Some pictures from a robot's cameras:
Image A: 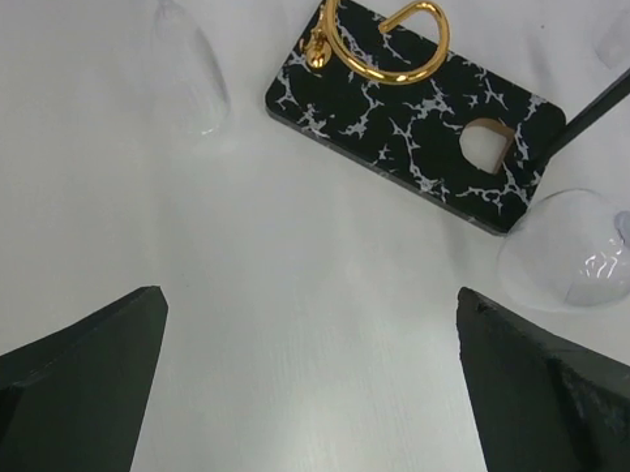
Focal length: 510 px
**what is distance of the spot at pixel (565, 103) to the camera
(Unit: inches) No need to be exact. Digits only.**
20

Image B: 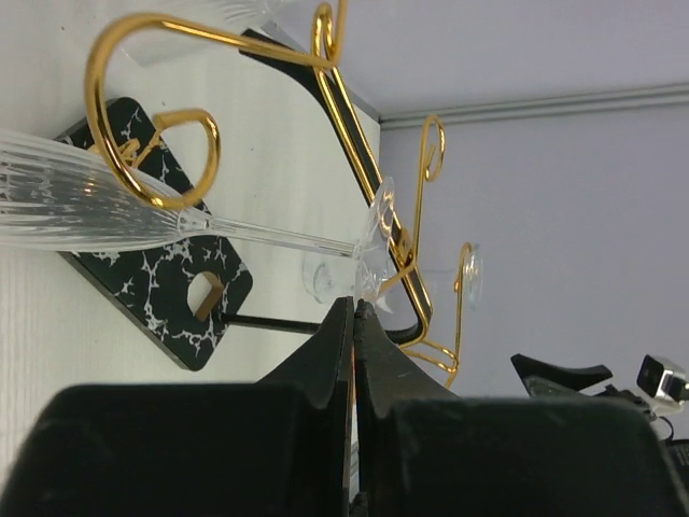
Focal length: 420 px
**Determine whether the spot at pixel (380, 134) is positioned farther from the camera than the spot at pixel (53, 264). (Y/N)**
Y

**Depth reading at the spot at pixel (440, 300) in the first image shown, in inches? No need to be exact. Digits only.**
18

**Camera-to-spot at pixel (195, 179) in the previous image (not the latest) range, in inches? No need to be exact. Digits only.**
19

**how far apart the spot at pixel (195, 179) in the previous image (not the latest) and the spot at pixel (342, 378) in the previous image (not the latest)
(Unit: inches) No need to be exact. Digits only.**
9

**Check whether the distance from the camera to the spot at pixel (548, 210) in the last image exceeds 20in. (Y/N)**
Y

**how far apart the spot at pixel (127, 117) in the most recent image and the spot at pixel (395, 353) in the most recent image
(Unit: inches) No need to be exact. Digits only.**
15

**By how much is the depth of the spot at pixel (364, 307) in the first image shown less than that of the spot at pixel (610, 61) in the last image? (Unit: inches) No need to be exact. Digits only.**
10

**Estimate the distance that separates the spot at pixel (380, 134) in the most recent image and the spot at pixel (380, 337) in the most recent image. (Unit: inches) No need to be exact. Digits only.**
38

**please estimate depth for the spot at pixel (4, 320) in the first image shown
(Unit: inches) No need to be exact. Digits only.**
17

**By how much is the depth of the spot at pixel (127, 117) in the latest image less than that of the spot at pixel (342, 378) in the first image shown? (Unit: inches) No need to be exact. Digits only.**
3

